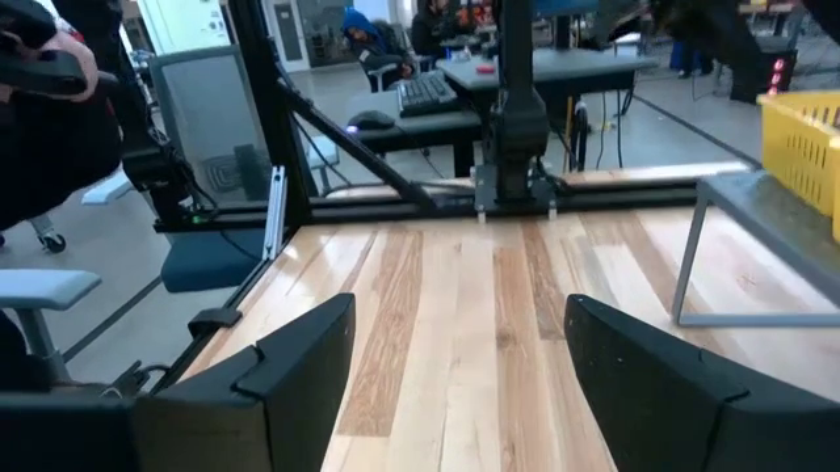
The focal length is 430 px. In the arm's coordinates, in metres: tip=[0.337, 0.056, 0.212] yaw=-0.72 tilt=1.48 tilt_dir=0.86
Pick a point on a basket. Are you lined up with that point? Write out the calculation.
Basket: pixel (806, 168)
Going straight down, the gripper lands: below the image
Offset right in the image ≈ 0.237 m
Offset up in the image ≈ 0.181 m
Image right, in the arm's axes = (cos(yaw), sin(yaw)) = (cos(-0.72), sin(-0.72)) = (0.752, -0.659)
Image up, in the arm's axes = (-sin(yaw), cos(yaw)) = (0.659, 0.752)
Move = offset right * image right + offset up * image up = 0.237 * (0.752, -0.659) + 0.181 * (0.659, 0.752) = (0.298, -0.020) m
Target = tip + move = (0.337, 0.056) + (0.298, -0.020) = (0.635, 0.036) m
Length of the move = sqrt(0.298^2 + (-0.020)^2) = 0.299 m
Lined up (within 0.02 m)? 0.299 >= 0.02, so no
